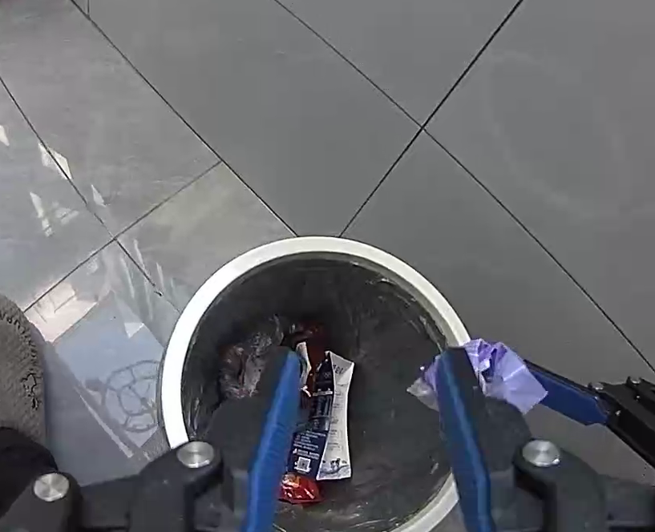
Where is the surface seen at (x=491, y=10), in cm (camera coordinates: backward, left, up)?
(-30.1, -11.4, 18.1)

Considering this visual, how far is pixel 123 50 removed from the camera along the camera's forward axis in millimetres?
704

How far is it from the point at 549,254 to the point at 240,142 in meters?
0.417

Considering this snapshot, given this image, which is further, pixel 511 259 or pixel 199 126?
pixel 199 126

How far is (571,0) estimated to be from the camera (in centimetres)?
25.6

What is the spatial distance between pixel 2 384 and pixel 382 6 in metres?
0.514

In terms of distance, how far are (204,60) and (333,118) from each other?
217mm

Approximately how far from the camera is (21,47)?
660 mm

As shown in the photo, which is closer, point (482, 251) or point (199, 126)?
point (482, 251)

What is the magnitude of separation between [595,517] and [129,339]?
590 millimetres

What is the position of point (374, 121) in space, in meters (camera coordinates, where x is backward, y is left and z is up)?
(-0.453, -0.044, 0.137)

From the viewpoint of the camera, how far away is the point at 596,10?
24.9 centimetres

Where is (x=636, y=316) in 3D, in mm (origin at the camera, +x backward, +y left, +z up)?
(-381, -276, -50)

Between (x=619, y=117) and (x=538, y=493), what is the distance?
0.305 meters

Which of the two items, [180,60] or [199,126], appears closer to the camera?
[180,60]

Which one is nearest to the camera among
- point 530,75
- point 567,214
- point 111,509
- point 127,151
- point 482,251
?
point 111,509

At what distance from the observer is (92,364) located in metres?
0.547

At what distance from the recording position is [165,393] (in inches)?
12.11

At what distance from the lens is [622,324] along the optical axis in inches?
15.70

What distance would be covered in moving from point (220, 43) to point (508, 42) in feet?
1.171

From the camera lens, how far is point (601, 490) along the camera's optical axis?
0.068 metres

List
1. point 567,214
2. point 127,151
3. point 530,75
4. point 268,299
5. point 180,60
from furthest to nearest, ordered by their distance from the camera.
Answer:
1. point 127,151
2. point 180,60
3. point 268,299
4. point 567,214
5. point 530,75

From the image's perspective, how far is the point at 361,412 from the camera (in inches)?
20.28
